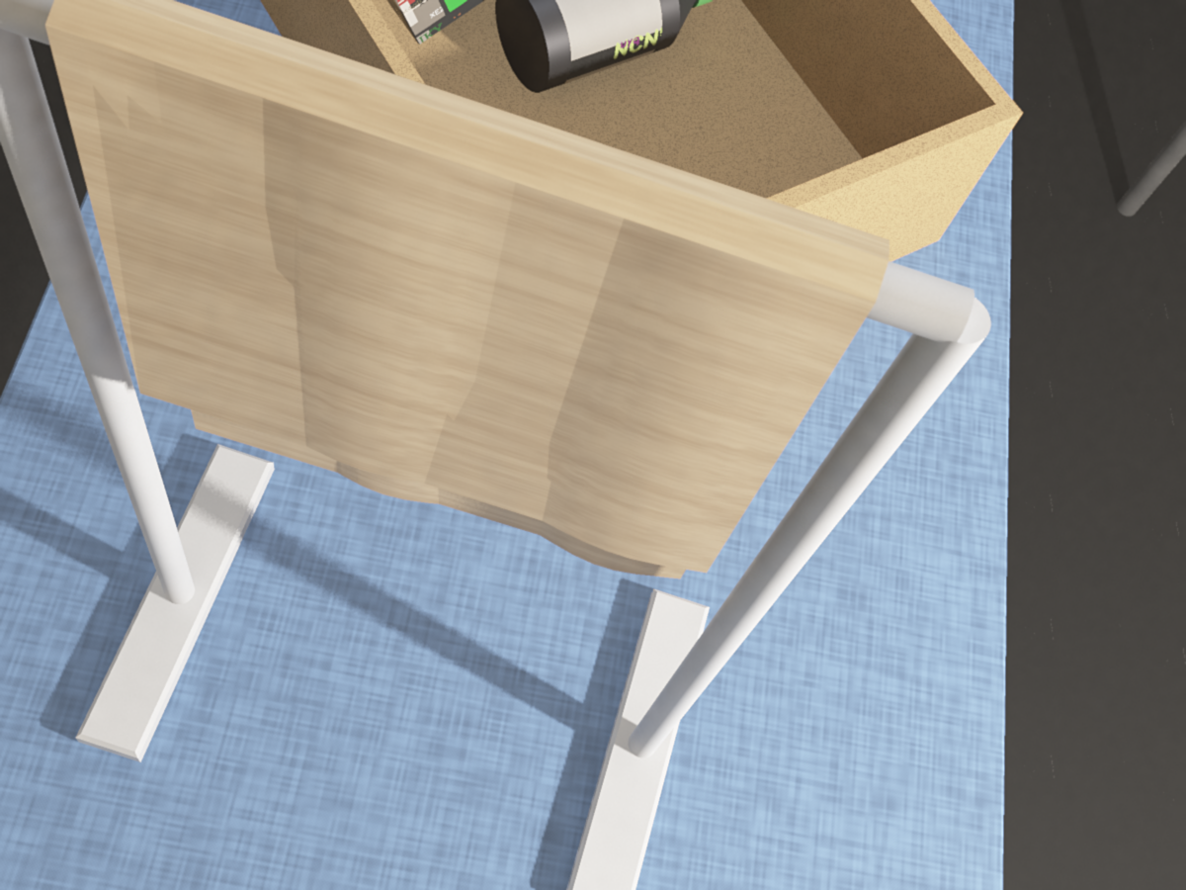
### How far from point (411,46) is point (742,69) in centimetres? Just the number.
21.2

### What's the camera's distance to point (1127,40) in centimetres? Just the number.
206.5

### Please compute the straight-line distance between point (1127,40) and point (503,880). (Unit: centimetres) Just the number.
186.5

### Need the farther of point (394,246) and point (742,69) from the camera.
point (742,69)

